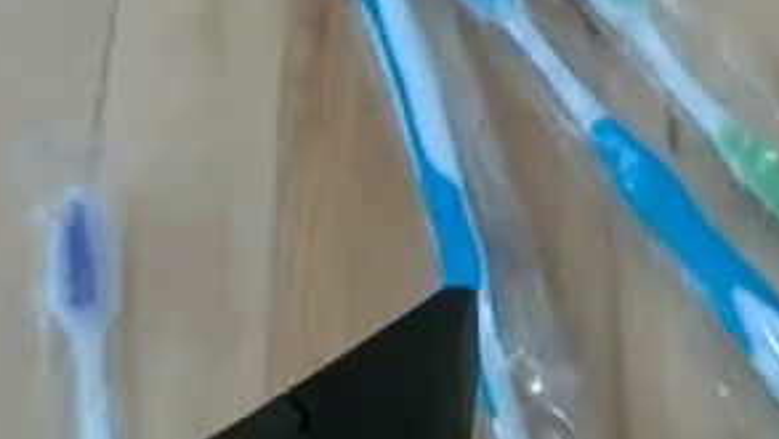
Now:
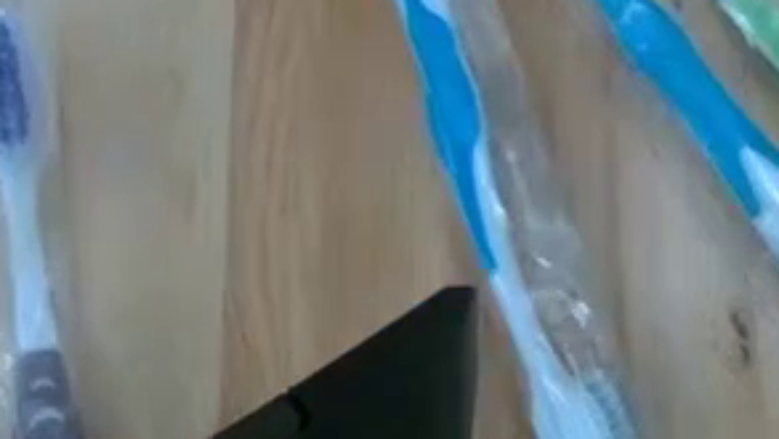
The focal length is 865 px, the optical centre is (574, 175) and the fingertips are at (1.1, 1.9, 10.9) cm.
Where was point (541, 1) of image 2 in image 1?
[545, 157]
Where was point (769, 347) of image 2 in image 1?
out of view
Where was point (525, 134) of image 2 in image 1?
[528, 282]
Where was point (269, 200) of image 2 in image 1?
[302, 352]
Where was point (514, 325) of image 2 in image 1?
out of view
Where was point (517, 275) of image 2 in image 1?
[517, 419]
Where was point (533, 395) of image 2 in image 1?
out of view
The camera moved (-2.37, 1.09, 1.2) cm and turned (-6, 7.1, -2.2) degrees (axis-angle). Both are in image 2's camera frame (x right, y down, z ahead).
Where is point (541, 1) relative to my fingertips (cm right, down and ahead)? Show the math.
Match in image 1: (545, 157)
Lens distortion: small
Without the rotation = (545, 157) rotated by (6, -7.1, 2.2) degrees = (438, 62)
Parallax in x = 438 - 541 = -103 px
Pixels from centre = 438 - 574 = -136 px
Depth = (focal length * move right - pixels from centre * move ahead) / parallax = (865 * (-2.37) - (-136) * 1.2) / (-103) = (-2050.05 - (-163.2)) / (-103) = -1886.85 / (-103) = 18.3 cm
Right of the camera = (x - centre x) * depth / focal length = (541 - 574) * 18.3 / 865 = -0.7 cm
Down from the camera = (y - centre y) * depth / focal length = (1 - 175) * 18.3 / 865 = -3.7 cm
From the fingertips = (right, down, depth) - fingertips = (-0.7, -3.7, 18.3) - (1.1, 1.9, 10.9) = (-1.8, -5.6, 7.4) cm
Between the fingers? no
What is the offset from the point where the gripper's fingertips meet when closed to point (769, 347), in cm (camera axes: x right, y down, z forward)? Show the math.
Match in image 1: out of view, so can't triangulate
Estimated depth ≈ 17.3 cm
Right of the camera = (x - centre x) * depth / focal length = (769 - 574) * 17.3 / 865 = 3.9 cm
Down from the camera = (y - centre y) * depth / focal length = (347 - 175) * 17.3 / 865 = 3.4 cm
From the fingertips = (right, down, depth) - fingertips = (3.9, 3.4, 17.3) - (1.1, 1.9, 10.9) = (2.8, 1.5, 6.4) cm
Between the fingers? no
